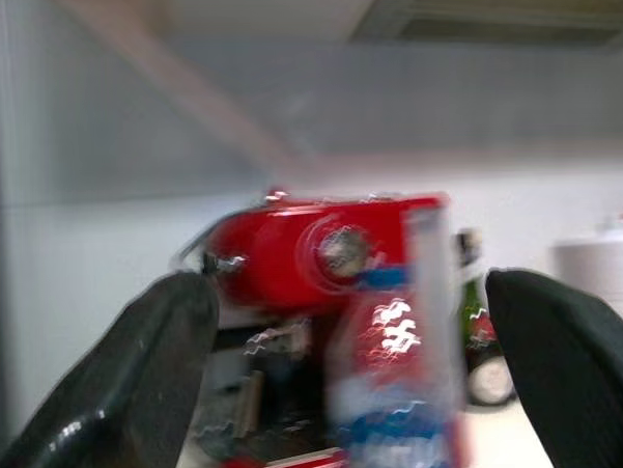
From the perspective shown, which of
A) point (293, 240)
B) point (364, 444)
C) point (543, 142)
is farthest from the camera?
point (543, 142)

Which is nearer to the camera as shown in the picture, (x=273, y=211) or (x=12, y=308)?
(x=273, y=211)

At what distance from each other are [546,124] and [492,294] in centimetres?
82.6

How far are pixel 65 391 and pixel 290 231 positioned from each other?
1.053 feet

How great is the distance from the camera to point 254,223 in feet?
1.252

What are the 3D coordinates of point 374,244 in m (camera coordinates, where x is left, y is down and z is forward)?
(-0.058, 0.010, 0.391)

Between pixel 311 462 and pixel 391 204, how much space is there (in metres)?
0.246

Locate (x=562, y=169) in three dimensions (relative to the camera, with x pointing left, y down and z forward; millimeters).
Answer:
(-470, -121, 784)

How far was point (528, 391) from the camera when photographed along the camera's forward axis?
81mm

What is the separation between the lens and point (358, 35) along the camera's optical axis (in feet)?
2.127

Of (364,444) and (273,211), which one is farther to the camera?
(273,211)

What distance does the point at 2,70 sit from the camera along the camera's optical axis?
1.714ft

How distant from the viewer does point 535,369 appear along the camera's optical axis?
0.258 feet

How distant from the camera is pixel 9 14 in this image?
53.0 centimetres

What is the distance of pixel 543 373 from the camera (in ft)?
0.249

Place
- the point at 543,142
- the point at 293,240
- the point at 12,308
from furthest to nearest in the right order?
the point at 543,142
the point at 12,308
the point at 293,240

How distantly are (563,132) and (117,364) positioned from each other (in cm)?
91.1

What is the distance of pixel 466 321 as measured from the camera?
563 millimetres

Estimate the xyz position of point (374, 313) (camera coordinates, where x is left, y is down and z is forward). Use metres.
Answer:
(-0.033, 0.042, 0.223)

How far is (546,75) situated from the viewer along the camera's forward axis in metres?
0.793

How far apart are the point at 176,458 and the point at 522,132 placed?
84.2 cm

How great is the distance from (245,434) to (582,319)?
409mm

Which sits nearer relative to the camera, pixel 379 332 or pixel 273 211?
pixel 379 332
